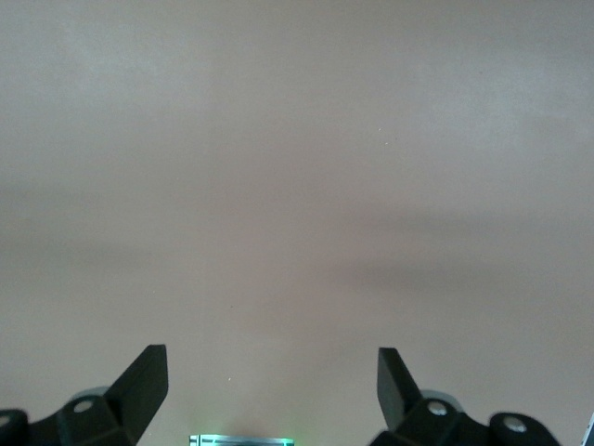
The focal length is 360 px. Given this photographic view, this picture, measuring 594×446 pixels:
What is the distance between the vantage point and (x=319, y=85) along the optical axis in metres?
0.51

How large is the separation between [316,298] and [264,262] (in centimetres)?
10.8

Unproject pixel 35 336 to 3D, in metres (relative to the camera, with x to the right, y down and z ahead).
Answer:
(-0.444, 0.189, 0.599)

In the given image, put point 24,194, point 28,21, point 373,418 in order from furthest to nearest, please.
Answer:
point 373,418, point 24,194, point 28,21

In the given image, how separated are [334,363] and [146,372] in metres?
0.56

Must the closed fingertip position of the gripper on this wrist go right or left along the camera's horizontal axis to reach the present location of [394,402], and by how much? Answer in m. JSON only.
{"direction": "right", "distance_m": 0.044}

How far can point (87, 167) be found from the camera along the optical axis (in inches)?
20.81

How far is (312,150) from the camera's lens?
21.13 inches

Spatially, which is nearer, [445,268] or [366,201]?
[366,201]

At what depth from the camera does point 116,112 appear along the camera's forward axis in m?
0.51

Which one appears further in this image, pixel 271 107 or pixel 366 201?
pixel 366 201

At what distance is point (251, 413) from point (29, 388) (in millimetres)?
391

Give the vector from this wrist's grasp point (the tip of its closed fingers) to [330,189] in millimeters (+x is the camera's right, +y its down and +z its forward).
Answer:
(59, -114, 389)

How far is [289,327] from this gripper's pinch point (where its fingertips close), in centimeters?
46.5

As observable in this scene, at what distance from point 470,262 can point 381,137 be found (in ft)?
0.85

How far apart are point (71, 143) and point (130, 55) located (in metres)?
0.15

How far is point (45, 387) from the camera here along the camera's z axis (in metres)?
0.63

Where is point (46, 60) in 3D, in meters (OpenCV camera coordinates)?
(-0.347, -0.225, 0.489)

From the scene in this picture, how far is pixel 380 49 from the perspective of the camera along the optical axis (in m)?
0.50

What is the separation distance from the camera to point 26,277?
22.45 inches

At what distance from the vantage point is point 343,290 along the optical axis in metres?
0.60

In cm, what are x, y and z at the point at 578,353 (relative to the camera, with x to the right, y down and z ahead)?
(51.2, 23.6, 65.2)

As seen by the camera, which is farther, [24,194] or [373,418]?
[373,418]

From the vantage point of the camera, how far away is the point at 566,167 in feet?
1.83

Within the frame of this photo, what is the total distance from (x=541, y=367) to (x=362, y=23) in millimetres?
671

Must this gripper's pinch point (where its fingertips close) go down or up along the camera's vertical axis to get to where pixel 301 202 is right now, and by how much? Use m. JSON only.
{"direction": "up", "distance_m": 0.094}

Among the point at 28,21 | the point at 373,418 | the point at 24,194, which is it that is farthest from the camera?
the point at 373,418
